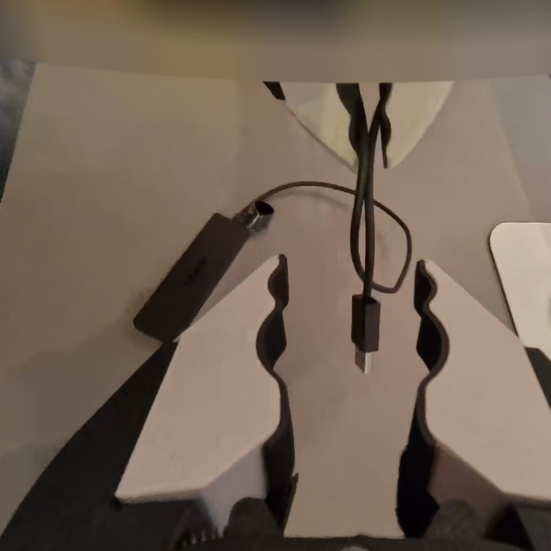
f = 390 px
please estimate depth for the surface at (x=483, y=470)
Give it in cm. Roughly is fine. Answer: 6 centimeters
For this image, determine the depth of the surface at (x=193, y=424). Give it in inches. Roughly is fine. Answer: 3 inches
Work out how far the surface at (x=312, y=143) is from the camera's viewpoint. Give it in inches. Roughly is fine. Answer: 16 inches
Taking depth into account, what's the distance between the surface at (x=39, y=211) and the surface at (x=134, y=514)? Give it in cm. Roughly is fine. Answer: 32 centimeters
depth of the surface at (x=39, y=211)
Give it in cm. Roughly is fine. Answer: 34 centimeters
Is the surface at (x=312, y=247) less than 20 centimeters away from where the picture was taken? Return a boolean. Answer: false
